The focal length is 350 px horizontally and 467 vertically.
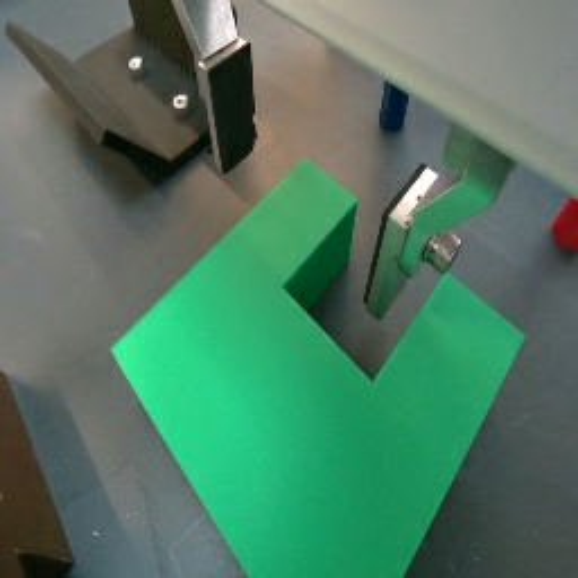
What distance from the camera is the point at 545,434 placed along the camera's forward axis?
131mm

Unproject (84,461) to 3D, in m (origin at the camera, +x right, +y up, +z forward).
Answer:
(-0.076, -0.050, 0.134)

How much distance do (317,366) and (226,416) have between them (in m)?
0.031

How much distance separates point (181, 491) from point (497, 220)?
17.4 cm

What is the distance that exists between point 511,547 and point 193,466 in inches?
4.18

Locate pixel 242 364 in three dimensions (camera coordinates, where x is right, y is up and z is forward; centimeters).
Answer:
(-1.3, -1.9, 11.6)

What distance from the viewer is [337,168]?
198 millimetres

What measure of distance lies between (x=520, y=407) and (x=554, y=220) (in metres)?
0.084

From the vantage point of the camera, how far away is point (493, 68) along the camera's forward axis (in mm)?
56

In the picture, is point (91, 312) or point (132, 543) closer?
point (132, 543)

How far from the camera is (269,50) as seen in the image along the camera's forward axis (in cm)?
25.4

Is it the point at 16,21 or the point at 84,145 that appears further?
the point at 16,21

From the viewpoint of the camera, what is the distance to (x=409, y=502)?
0.096m

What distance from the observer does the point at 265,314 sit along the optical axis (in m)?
0.124

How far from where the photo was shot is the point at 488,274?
163 mm

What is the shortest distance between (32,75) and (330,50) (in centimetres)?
21.7

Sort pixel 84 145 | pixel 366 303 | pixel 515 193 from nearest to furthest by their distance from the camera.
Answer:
1. pixel 366 303
2. pixel 515 193
3. pixel 84 145

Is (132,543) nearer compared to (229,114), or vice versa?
(132,543)

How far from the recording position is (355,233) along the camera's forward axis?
6.95 inches

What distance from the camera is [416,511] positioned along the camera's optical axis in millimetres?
95

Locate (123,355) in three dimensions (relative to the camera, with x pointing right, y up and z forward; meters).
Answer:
(-0.054, -0.017, 0.119)

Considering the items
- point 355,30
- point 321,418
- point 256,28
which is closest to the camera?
point 355,30

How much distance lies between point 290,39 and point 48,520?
0.257 metres
